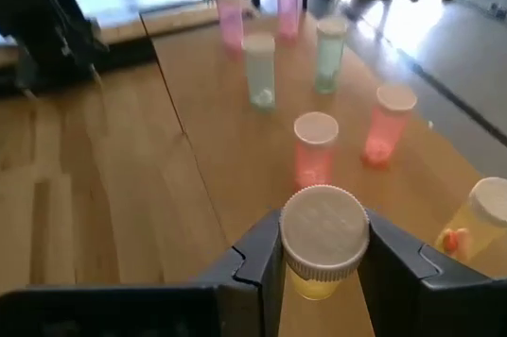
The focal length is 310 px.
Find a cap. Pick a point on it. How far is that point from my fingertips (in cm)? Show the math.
Where the fingertips would meet: at (322, 219), depth: about 10.9 cm
Cap: at (323, 215), depth: about 9.0 cm
Forward = object depth - fingertip depth = 9.0 - 10.9 = -1.9 cm
Right of the fingertips: about -0.2 cm
Down from the fingertips: about -0.4 cm
Distance = sqrt(forward^2 + right^2 + down^2) = sqrt((-1.9)^2 + (-0.2)^2 + (-0.4)^2) = 2.0 cm
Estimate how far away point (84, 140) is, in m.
0.451
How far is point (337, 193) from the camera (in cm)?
9.4
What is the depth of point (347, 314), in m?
0.224
